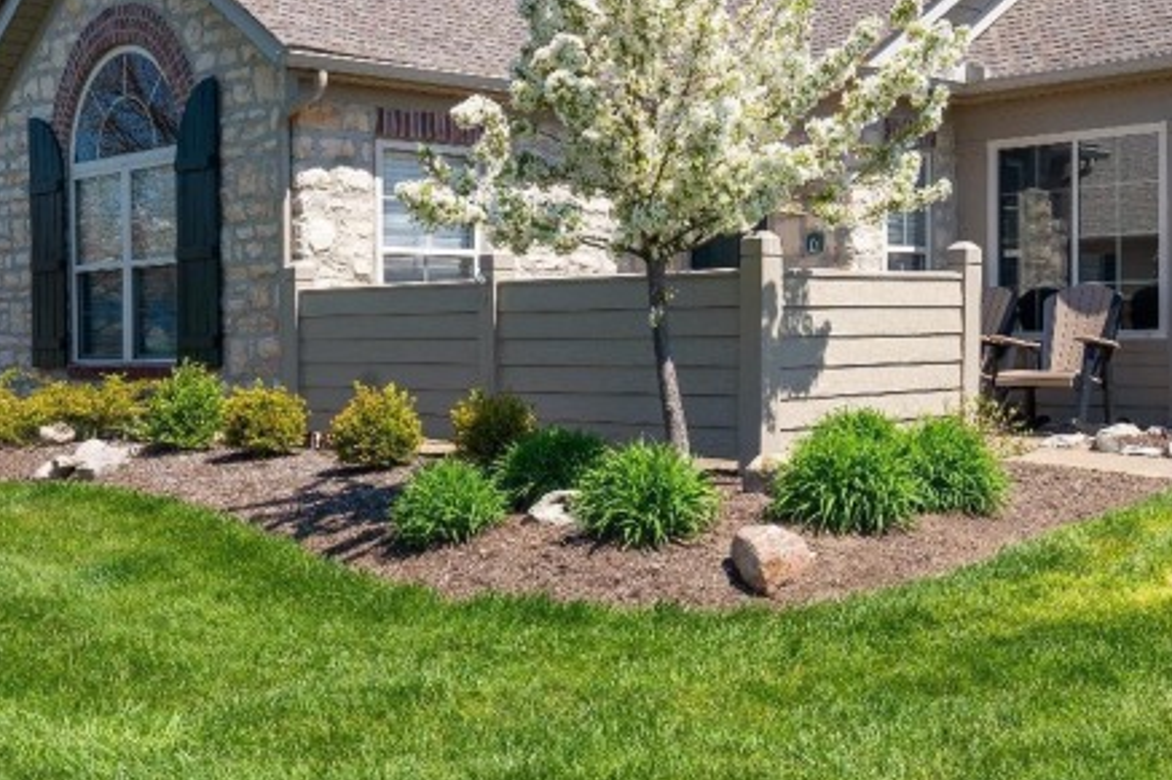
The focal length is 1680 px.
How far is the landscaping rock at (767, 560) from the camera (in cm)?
701.6
